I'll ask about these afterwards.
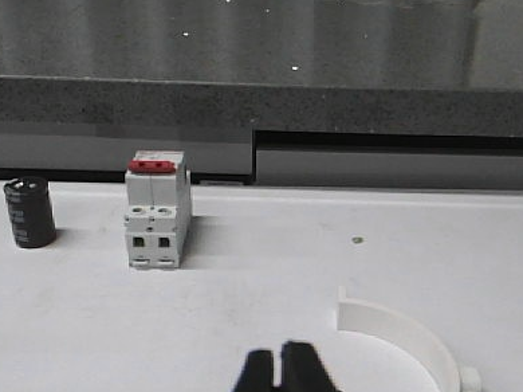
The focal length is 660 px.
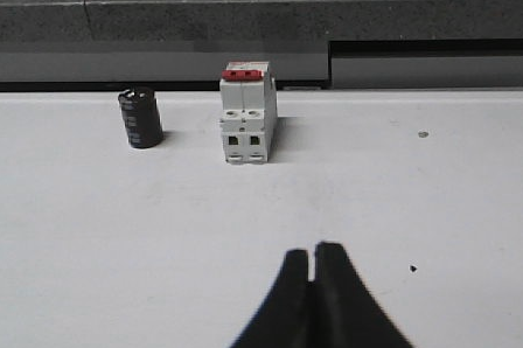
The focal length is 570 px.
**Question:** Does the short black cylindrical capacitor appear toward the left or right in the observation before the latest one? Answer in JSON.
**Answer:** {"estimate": "left"}

